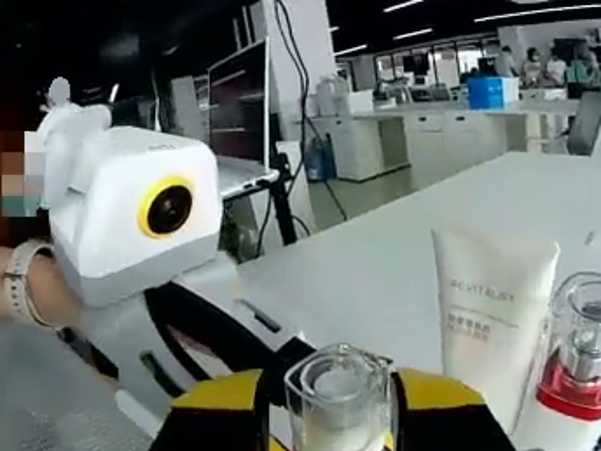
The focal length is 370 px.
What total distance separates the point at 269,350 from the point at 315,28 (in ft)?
15.499

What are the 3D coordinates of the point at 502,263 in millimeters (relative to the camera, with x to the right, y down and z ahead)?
(79, 16, 129)

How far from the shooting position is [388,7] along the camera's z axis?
457.9cm

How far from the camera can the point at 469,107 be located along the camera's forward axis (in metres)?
2.586

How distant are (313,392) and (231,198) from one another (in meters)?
0.533

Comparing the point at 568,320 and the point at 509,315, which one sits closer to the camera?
the point at 568,320

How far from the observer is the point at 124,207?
0.125 meters

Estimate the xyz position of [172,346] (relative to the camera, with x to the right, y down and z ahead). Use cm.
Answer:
(-5.5, 5.1, 14.4)

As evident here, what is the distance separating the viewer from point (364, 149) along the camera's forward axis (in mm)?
3632

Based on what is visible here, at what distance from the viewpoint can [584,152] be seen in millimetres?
1487

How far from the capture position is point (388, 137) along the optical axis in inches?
144.22

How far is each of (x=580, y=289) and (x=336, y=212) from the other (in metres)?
2.953

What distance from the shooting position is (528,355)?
127 millimetres

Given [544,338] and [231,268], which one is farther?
[231,268]

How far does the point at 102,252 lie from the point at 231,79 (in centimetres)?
68.4

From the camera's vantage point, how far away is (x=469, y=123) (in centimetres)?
245.6

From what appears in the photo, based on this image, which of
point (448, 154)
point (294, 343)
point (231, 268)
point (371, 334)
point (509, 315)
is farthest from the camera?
point (448, 154)

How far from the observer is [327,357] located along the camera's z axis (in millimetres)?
121

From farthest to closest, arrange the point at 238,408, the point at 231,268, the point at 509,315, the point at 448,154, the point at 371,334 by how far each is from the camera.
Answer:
the point at 448,154
the point at 371,334
the point at 231,268
the point at 509,315
the point at 238,408

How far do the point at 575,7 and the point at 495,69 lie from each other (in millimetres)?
1706

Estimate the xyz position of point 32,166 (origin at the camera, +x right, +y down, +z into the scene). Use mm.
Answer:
(-112, -22, 122)

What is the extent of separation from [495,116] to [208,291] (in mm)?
2737

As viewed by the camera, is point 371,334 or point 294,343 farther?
point 371,334
